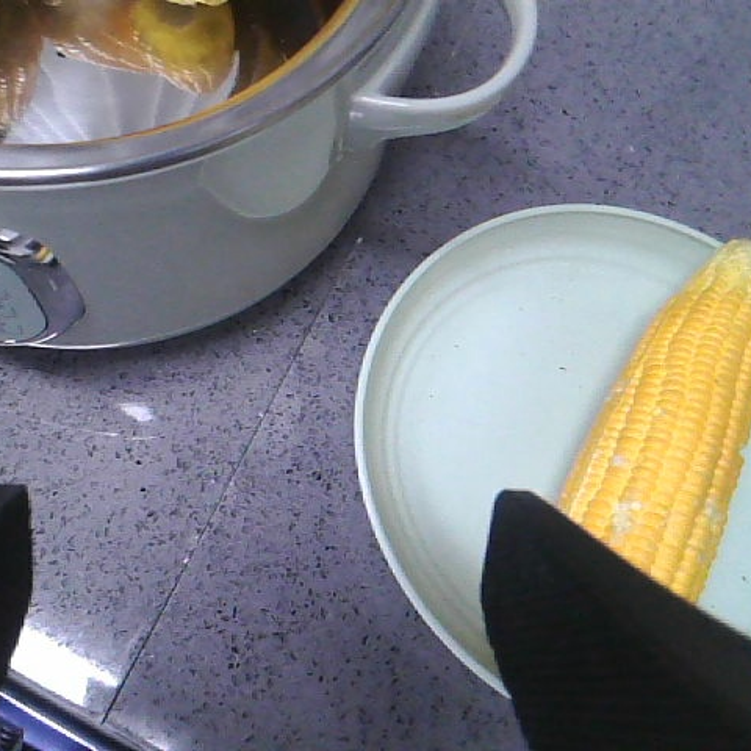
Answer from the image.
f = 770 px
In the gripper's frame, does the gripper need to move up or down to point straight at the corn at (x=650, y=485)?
down
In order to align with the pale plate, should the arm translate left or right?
right
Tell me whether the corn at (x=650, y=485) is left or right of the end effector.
right
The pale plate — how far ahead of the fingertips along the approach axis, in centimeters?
19.7
